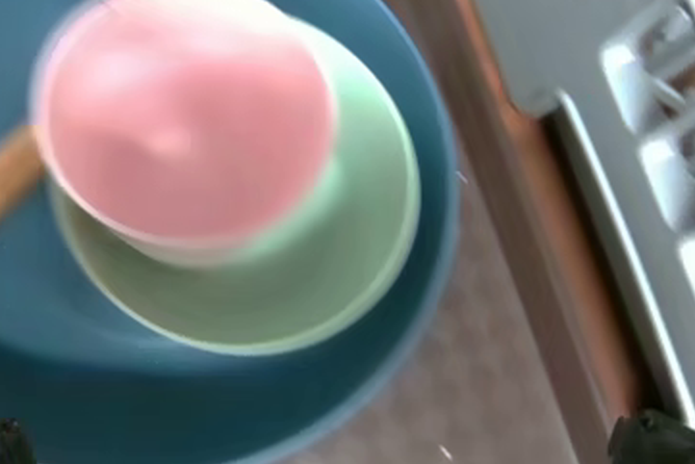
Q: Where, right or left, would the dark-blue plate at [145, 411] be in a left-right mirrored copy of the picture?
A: right
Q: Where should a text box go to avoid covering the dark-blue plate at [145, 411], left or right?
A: right
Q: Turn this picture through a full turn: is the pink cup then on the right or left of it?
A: left
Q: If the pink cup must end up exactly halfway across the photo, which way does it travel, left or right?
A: right
